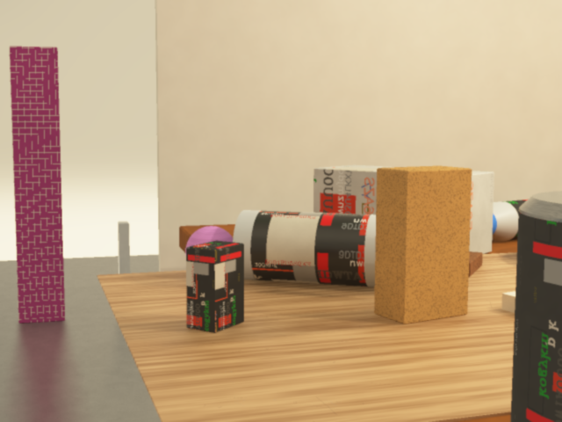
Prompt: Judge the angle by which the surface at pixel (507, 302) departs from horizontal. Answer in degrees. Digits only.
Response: 90

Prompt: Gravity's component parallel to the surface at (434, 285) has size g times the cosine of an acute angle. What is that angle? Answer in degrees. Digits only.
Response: 0

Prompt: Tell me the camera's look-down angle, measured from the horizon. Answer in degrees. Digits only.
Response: 7

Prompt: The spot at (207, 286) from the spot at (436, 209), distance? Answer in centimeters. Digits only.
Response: 15.8

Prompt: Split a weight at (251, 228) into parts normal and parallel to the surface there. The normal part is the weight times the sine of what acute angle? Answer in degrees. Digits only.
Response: 38

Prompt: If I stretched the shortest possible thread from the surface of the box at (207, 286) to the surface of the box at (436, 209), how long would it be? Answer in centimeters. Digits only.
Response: 9.1

